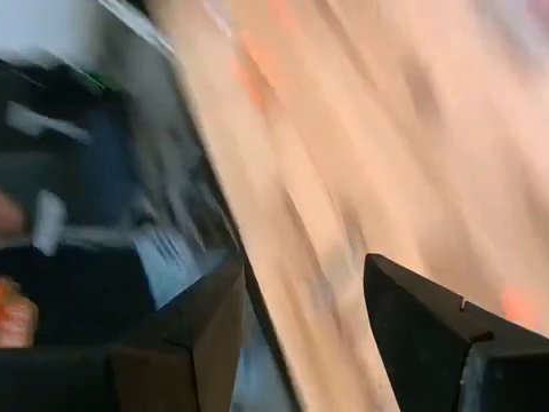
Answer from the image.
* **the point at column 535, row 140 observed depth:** 217 mm.
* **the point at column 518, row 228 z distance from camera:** 225 mm.
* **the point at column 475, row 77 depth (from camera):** 239 mm.
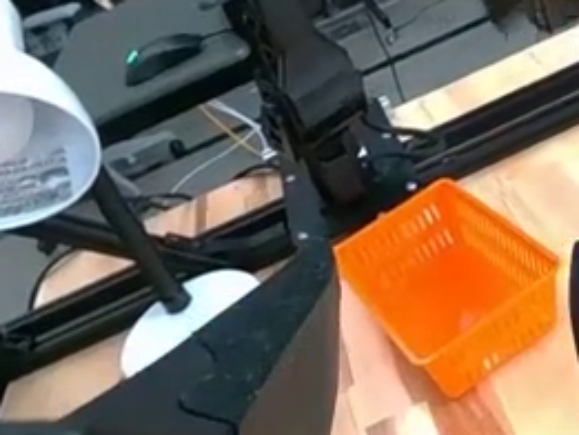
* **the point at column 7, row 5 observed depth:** 502 mm.
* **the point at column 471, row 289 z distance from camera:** 530 mm.
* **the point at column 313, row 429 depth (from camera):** 88 mm.
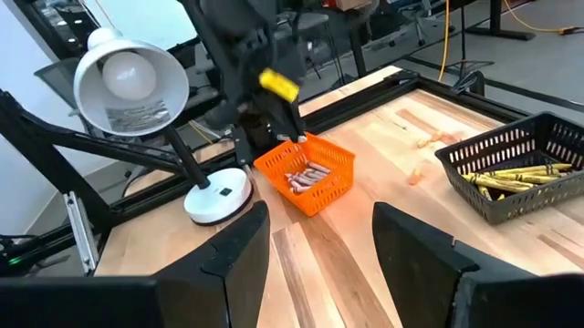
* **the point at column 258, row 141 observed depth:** 616 mm.
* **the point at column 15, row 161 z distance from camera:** 2659 mm.
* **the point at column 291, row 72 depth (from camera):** 319 mm.
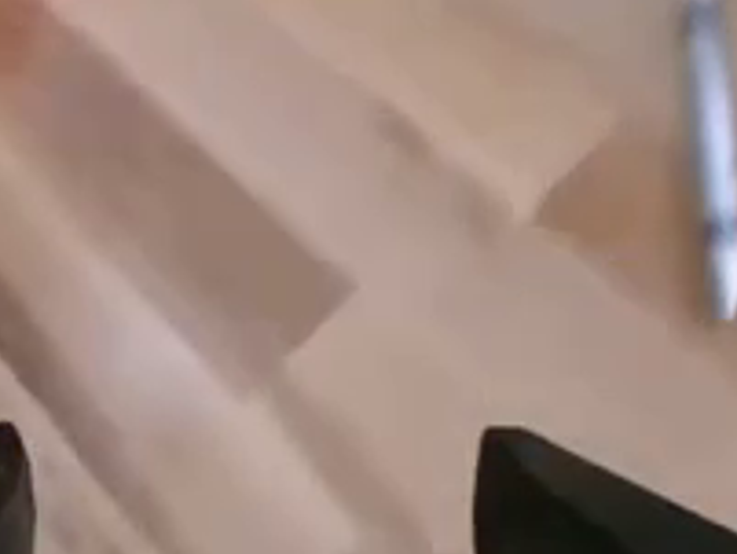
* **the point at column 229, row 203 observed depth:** 347 mm.
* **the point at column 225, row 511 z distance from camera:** 311 mm.
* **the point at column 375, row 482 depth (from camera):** 305 mm.
